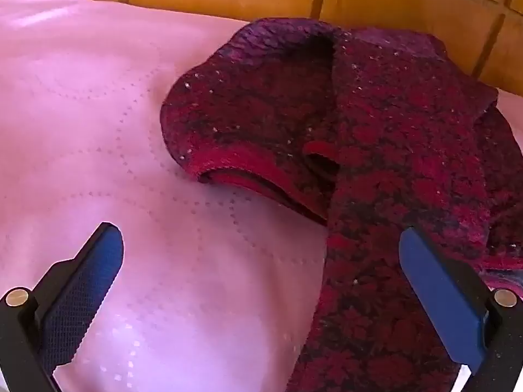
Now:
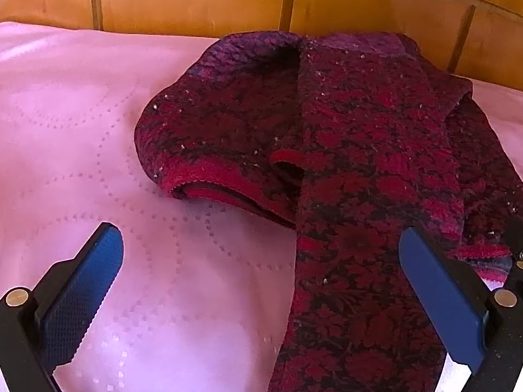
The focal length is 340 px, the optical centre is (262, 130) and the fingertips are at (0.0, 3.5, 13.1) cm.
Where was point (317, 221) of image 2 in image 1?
[351, 219]
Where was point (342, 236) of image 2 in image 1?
[374, 236]
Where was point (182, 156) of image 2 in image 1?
[213, 139]
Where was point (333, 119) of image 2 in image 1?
[370, 114]
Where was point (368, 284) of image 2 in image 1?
[396, 287]
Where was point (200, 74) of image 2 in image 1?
[230, 55]
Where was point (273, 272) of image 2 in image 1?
[296, 266]
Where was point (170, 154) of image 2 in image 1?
[201, 136]
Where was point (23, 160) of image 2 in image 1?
[38, 131]
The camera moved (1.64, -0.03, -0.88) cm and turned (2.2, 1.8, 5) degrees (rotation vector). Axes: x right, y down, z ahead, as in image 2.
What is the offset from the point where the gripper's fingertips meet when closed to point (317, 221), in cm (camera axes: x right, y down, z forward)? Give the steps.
Same point in image 1: (351, 219)
Lens distortion: too large to triangulate
Estimated depth ≈ 19.0 cm
Right of the camera ≈ 3.2 cm
Down from the camera ≈ 5.3 cm
Offset = (right, down, depth) - fingertips = (3.2, 5.3, 19.0) - (0.0, 3.5, 13.1) = (3.2, 1.8, 5.9) cm
Would the fingertips close on that exact spot? no
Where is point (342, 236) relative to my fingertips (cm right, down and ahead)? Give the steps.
Same point in image 1: (374, 236)
Lens distortion: too large to triangulate
Estimated depth ≈ 18.3 cm
Right of the camera ≈ 4.6 cm
Down from the camera ≈ 6.1 cm
Offset = (right, down, depth) - fingertips = (4.6, 6.1, 18.3) - (0.0, 3.5, 13.1) = (4.6, 2.6, 5.2) cm
Would the fingertips close on that exact spot? no
